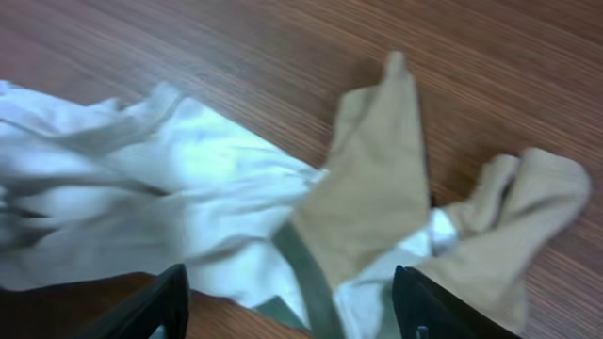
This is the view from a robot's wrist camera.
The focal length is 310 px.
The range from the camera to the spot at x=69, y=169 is 186 millimeters.
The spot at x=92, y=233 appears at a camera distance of 177 millimeters.
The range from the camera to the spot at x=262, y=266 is 169 millimeters.
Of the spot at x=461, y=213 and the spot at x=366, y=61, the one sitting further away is the spot at x=366, y=61.
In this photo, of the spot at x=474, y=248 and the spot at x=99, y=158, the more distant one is the spot at x=99, y=158.
